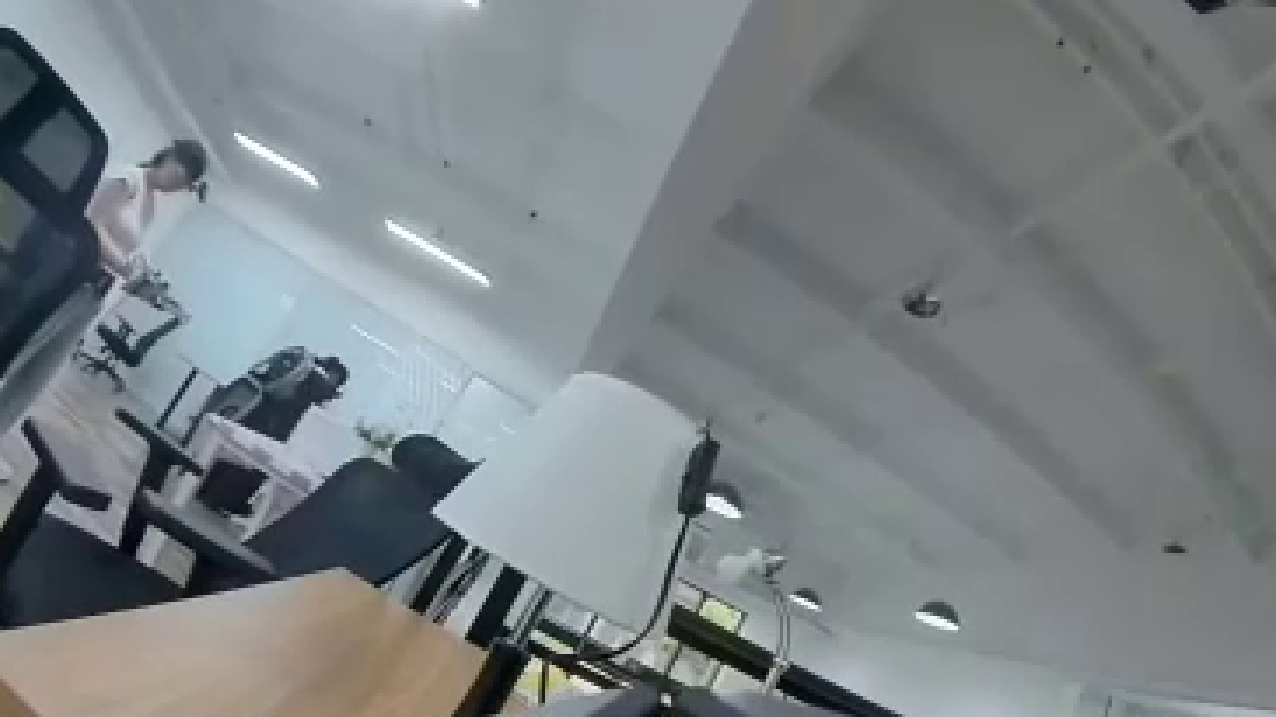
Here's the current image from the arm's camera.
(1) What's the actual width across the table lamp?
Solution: 16.1 cm
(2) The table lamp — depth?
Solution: 36.9 cm
